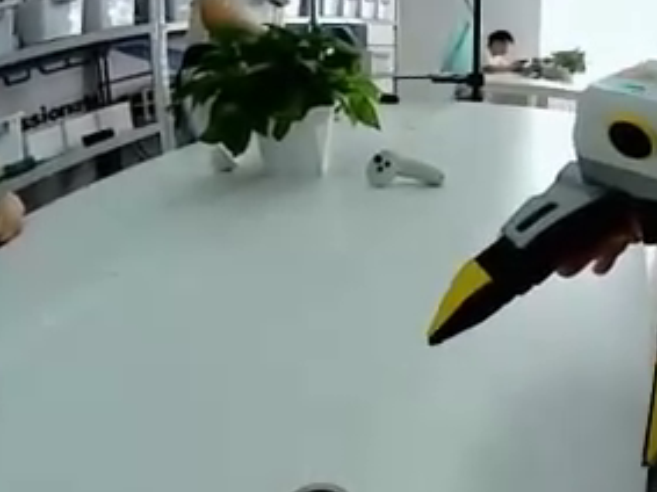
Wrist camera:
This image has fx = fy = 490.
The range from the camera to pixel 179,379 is 15 inches.
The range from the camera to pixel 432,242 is 23 inches.
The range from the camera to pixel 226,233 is 26 inches.
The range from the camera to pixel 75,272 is 24 inches.
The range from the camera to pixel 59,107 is 98 inches.
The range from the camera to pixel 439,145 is 42 inches.
